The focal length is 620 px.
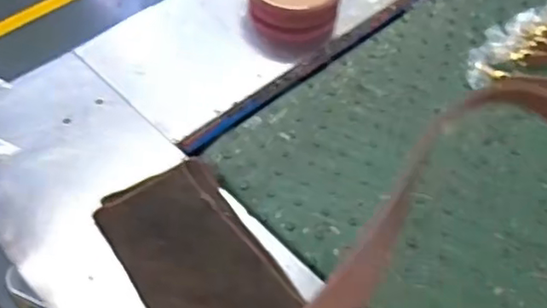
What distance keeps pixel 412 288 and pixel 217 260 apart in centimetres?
19.6

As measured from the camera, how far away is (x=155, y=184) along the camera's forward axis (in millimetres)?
645

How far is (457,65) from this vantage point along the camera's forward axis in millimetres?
811

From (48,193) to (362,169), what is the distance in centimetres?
34.7

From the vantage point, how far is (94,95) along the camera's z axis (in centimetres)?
73.8

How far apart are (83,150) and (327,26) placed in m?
0.347

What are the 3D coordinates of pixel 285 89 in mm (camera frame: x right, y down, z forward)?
(15, -79, 778)

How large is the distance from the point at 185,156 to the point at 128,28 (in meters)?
0.238

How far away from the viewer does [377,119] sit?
755 mm

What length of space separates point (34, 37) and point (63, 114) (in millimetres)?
1673

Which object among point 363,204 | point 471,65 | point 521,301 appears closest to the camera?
point 521,301

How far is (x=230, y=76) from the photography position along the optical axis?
0.764m

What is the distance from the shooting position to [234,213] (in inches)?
25.13

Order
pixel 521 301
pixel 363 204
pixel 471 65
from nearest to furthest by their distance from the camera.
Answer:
1. pixel 521 301
2. pixel 363 204
3. pixel 471 65

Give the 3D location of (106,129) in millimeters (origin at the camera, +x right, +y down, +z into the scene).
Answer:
(-192, -27, 713)

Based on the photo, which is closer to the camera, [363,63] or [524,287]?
[524,287]

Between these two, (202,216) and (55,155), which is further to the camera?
(55,155)

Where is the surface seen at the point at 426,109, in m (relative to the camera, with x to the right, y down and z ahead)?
(0.187, -0.054, 0.768)

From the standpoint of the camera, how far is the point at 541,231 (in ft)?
2.156

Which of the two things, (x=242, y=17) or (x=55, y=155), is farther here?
(x=242, y=17)

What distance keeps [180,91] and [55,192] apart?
0.612ft

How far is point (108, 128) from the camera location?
71.4 centimetres

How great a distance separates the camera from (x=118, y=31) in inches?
32.31
